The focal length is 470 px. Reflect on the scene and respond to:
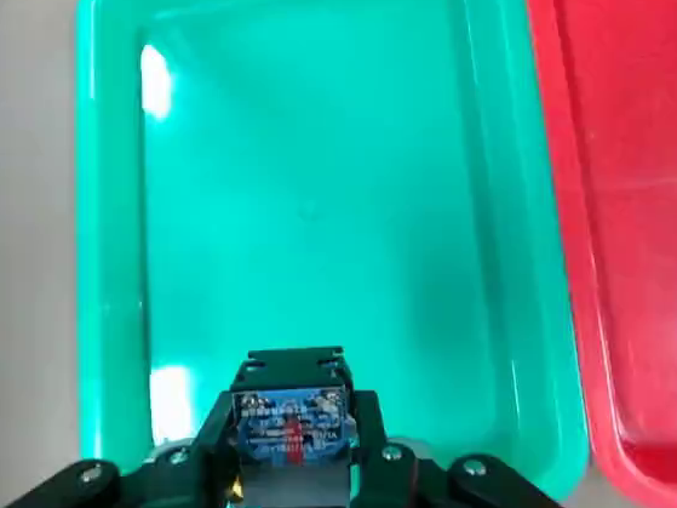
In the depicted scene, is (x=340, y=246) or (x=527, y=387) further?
(x=340, y=246)

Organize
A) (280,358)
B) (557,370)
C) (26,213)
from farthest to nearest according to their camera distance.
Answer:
(26,213) > (557,370) > (280,358)

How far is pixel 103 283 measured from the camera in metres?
0.27

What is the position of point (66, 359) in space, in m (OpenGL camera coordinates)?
(-0.172, -0.067, -0.292)

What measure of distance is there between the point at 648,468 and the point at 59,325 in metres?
0.34

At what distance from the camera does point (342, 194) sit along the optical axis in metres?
0.28

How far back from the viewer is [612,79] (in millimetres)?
273

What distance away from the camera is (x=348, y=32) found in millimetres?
293

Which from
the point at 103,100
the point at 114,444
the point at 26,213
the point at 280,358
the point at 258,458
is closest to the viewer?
the point at 258,458

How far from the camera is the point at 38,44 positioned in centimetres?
32.0

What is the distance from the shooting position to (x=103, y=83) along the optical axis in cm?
28.3

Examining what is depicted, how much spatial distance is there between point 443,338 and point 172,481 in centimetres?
19.3

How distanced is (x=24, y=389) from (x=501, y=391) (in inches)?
11.45

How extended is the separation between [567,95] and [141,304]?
0.896ft

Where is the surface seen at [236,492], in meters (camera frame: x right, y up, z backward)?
(-0.028, -0.064, -0.126)

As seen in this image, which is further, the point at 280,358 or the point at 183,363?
the point at 183,363

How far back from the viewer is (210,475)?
0.11m

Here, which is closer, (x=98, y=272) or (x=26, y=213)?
(x=98, y=272)

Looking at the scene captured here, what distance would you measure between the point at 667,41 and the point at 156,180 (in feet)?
1.04

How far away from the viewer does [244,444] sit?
0.421 ft

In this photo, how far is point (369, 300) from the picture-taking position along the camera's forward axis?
0.27 m

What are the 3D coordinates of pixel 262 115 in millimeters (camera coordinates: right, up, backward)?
(-48, 87, -294)

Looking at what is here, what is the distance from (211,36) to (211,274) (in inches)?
6.16
